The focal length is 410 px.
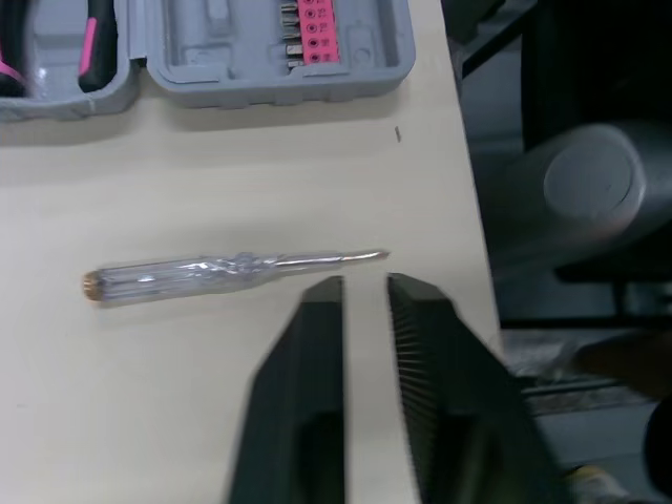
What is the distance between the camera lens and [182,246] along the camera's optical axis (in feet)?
0.577

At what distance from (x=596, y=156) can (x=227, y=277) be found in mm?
253

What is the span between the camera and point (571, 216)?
0.287 meters

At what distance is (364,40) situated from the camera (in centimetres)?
18.5

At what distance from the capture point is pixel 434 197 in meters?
0.182

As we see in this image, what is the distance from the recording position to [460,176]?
0.184 metres

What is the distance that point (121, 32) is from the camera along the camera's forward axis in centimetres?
17.7

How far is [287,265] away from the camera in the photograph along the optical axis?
17.5 cm

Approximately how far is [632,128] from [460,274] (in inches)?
7.38

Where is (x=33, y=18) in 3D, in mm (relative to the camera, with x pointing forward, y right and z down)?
(180, -132, -103)

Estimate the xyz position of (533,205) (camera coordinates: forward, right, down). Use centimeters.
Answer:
(31.3, 15.2, -3.6)

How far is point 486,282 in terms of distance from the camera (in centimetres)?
17.8

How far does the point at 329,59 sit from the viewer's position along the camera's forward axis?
0.593 feet

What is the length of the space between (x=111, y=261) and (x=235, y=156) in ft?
0.226

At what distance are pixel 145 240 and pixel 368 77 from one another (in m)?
0.116

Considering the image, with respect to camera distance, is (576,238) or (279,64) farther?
(576,238)

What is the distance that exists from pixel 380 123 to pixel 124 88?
110 millimetres

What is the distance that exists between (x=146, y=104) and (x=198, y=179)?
0.138 feet

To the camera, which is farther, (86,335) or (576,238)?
(576,238)

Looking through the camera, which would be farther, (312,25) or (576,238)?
(576,238)

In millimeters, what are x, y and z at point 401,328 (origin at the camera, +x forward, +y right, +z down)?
(81, 13, 15)
